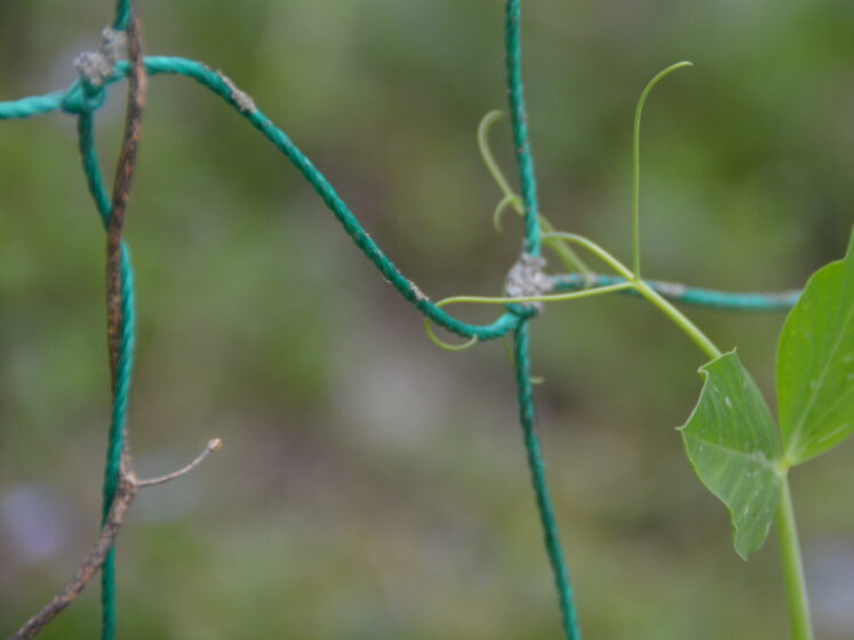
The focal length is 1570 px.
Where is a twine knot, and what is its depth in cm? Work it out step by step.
Pixel: (95, 72)
Edge pixels: (73, 113), (119, 31)
Apparent span = √((119 - 73)² + (113 - 31)²) = 94 px
Real span ≈ 1.6 cm
Depth = focal length × real span / apparent span = 1570 × 1.6 / 94 = 26.7 cm
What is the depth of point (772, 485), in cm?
27.2
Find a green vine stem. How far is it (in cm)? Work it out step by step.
Pixel: (636, 160)
Edge pixels: (636, 278), (660, 71)
Apparent span = √((660 - 636)² + (278 - 71)²) = 208 px
Real span ≈ 3.6 cm
Depth = focal length × real span / apparent span = 1570 × 3.6 / 208 = 27.2 cm
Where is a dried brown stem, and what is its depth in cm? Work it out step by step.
Pixel: (185, 470)
Edge pixels: (137, 487), (223, 444)
Apparent span = √((223 - 137)² + (487 - 444)²) = 96 px
Real span ≈ 1.7 cm
Depth = focal length × real span / apparent span = 1570 × 1.7 / 96 = 27.8 cm
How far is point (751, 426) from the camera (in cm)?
26.5
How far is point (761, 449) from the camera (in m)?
0.270
